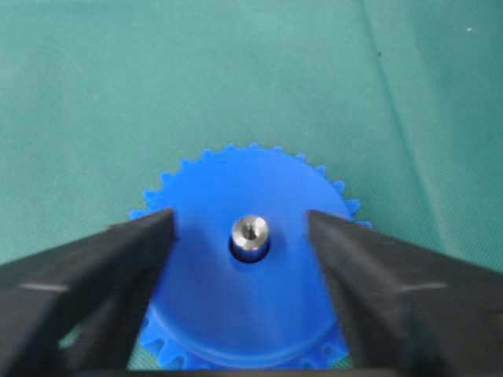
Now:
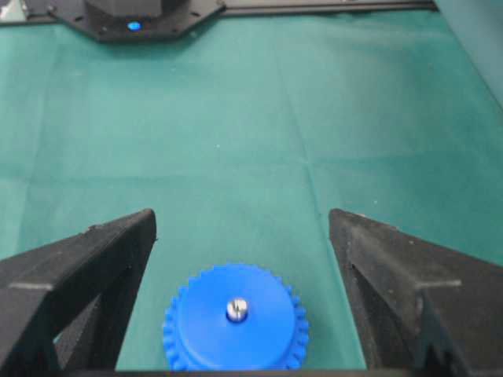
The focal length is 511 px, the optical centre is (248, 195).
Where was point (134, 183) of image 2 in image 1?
[52, 31]
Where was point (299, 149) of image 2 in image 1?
out of view
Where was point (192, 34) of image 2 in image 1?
out of view
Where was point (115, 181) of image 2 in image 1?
[19, 28]
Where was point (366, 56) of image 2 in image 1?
out of view
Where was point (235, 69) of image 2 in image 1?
out of view
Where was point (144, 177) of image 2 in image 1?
[68, 19]
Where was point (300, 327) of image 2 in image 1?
hidden
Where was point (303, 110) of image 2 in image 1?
out of view
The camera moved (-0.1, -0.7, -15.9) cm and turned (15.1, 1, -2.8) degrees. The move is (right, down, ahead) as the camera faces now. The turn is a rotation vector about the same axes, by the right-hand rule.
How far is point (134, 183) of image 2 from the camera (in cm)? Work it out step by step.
Same point in image 1: (52, 31)
Lens distortion: small
With the camera's turn undone = (52, 31) rotated by (-15.1, -1, 2.8) degrees = (56, 161)
Parallax in x = 56 − 134 = -78 px
Pixels from centre = 56 − 248 = -192 px
Depth = (focal length × move right − pixels from centre × move ahead) ÷ parallax = (511 × (-0.1) − (-192) × (-15.9)) ÷ (-78) = (-51.1 − 3052.8) ÷ (-78) = -3103.9 ÷ (-78) = 39.8 cm
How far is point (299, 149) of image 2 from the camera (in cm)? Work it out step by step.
Same point in image 1: out of view, so can't triangulate
Depth by eye ≈ 42.6 cm
